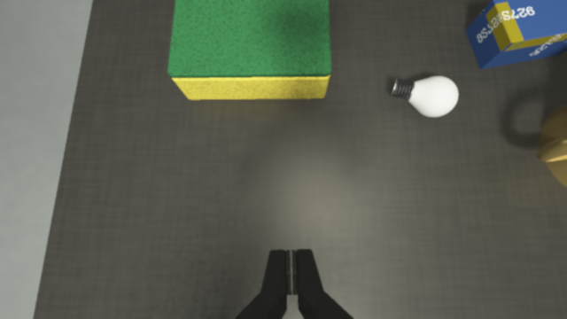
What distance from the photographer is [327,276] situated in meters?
0.20

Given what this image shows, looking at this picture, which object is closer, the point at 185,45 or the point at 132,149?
the point at 185,45

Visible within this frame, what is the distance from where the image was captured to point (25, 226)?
2.789ft

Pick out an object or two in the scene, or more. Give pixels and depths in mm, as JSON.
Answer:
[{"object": "bulb", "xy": [427, 95], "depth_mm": 204}, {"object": "box", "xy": [518, 31], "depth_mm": 202}, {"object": "sponge", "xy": [251, 49], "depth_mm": 200}]

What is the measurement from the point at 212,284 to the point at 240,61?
0.509 feet

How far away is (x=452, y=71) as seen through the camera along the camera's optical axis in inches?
9.26

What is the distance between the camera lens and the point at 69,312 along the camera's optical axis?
202 millimetres

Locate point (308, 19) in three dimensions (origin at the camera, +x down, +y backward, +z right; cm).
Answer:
(-9.8, -20.4, 1.8)

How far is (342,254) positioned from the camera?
20.5cm

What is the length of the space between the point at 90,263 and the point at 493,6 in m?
0.34

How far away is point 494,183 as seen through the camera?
213 millimetres

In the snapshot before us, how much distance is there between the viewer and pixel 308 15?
0.20 metres

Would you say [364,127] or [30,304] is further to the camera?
[30,304]

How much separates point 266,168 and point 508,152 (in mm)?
182

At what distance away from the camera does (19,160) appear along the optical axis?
2.946 ft

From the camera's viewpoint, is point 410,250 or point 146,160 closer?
point 410,250

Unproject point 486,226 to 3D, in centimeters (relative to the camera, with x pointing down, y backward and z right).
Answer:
(4.7, -20.6, 14.4)

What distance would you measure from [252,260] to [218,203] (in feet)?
0.16
